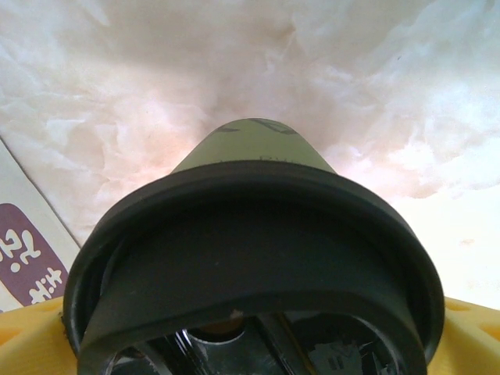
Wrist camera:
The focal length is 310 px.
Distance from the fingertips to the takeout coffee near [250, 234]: 4.4 cm.
